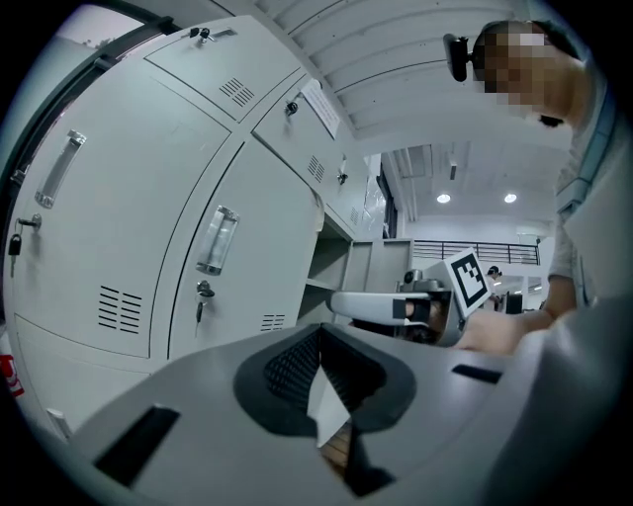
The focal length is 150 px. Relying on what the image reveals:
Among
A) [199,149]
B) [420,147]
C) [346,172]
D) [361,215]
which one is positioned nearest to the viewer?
[199,149]

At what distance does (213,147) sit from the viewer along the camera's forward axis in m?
0.197

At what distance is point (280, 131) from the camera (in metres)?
0.299

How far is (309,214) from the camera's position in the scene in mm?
407

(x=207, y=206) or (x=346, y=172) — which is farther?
(x=346, y=172)

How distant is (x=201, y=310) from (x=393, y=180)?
521.4 cm

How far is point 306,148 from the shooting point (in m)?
0.376

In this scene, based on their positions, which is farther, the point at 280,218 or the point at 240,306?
the point at 280,218

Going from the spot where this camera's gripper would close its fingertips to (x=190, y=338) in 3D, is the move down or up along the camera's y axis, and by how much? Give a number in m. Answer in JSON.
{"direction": "down", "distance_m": 0.091}

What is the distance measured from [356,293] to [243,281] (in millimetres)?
219

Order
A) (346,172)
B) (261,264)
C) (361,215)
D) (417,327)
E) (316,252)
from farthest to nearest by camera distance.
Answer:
1. (316,252)
2. (361,215)
3. (346,172)
4. (261,264)
5. (417,327)

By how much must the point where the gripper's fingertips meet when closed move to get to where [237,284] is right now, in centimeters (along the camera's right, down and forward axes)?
(-15.8, 0.5, 14.8)

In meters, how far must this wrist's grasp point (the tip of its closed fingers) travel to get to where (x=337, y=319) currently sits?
0.515

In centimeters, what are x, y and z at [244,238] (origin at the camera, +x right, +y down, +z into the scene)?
(-13.9, -2.8, 26.6)

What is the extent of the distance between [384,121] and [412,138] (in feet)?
1.313

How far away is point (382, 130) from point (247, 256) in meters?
1.752

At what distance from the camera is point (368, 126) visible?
51.93 inches

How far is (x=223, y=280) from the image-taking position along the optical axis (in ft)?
0.770

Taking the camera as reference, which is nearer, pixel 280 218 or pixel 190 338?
pixel 190 338

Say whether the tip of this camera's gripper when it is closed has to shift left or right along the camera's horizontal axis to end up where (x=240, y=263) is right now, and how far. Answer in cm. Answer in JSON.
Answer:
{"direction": "left", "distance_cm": 15.3}

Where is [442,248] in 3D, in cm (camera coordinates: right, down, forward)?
(495.2, -18.5, 489.0)

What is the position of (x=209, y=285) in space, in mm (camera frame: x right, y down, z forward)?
(-181, 53, 214)

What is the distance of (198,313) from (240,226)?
0.170 meters

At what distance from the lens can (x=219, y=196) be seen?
0.221 metres

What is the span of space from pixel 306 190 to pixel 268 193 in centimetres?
12.6

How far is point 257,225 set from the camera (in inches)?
11.28

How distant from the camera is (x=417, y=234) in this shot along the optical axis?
549.3cm
